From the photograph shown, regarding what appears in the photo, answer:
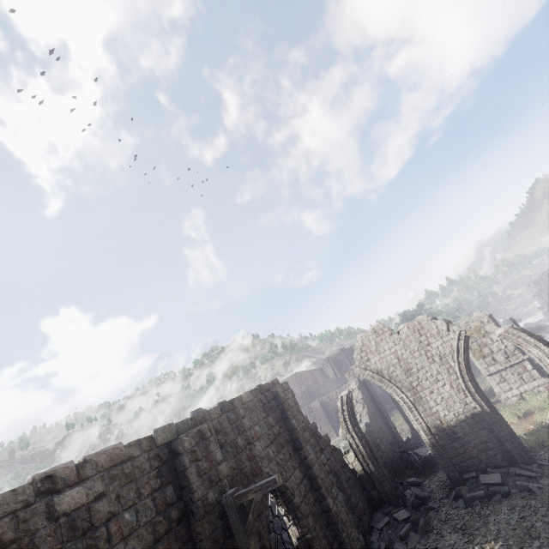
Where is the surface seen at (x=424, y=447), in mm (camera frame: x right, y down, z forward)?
(9739, 11246, 17859)

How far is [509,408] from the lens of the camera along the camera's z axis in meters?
18.4

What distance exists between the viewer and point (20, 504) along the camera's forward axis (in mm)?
4527

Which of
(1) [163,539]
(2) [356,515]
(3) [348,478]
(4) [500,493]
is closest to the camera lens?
(1) [163,539]

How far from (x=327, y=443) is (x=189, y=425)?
8.25 meters

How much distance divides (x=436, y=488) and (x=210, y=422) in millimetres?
12653

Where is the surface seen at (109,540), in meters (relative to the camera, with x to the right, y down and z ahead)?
(-3.09, 4.98, 5.13)

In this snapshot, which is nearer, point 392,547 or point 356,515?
point 392,547

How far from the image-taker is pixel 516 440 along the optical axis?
11406mm

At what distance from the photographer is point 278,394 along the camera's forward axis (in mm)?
11836

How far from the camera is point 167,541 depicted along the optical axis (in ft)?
19.2

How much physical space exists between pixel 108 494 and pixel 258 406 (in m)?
5.94

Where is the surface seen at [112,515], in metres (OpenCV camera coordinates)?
(-3.16, 4.71, 5.37)

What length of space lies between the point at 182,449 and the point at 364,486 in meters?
11.1

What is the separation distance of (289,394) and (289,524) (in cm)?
442

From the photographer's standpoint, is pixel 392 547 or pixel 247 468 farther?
pixel 392 547

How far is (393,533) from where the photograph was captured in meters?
10.6

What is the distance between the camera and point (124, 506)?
5598mm

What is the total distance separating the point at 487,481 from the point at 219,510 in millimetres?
10916

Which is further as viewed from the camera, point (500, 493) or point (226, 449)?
point (500, 493)

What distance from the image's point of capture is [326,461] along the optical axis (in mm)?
11609

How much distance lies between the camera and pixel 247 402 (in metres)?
10.3

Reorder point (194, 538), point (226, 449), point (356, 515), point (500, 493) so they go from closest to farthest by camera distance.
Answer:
point (194, 538) → point (226, 449) → point (500, 493) → point (356, 515)
